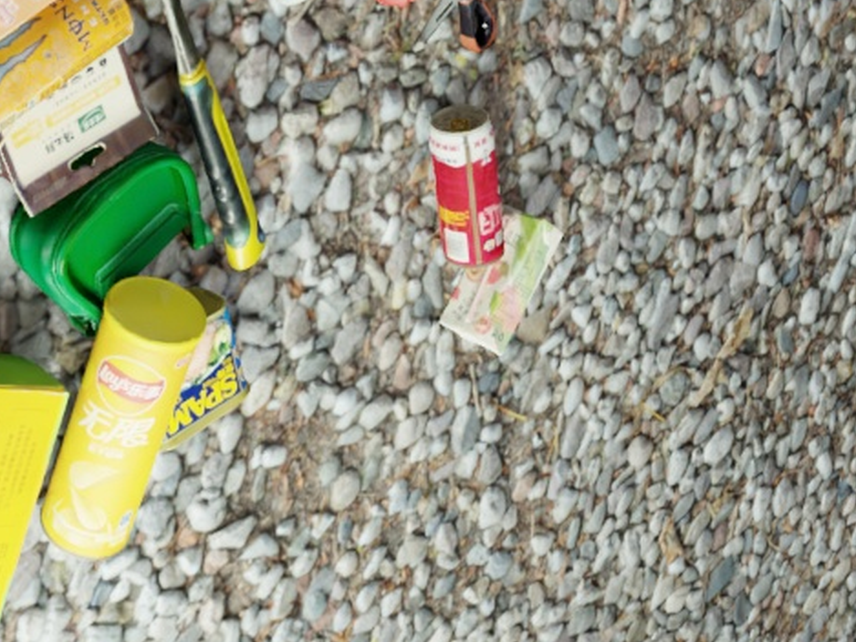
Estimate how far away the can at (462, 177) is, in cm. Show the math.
Opposite edges: (458, 105), (476, 265)
Actual size across the line of sight ≈ 13.6 cm
Size in the image = √((476 - 458)² + (265 - 105)²) = 161 px
Focal length ≈ 1670 px
Distance from the camera = focal length · actual size / size in the image = 1670 · 13.6 / 161 = 141.1 cm
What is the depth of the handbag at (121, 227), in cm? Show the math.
Opposite edges: (35, 284), (189, 164)
Actual size across the line of sight ≈ 13.7 cm
Size in the image = √((189 - 35)² + (284 - 164)²) = 195 px
Distance from the camera = focal length · actual size / size in the image = 1670 · 13.7 / 195 = 117.3 cm
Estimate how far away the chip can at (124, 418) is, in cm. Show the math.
Opposite edges: (167, 280), (70, 552)
Actual size across the line of sight ≈ 20.3 cm
Size in the image = √((167 - 70)² + (552 - 280)²) = 289 px
Distance from the camera = focal length · actual size / size in the image = 1670 · 20.3 / 289 = 117.3 cm
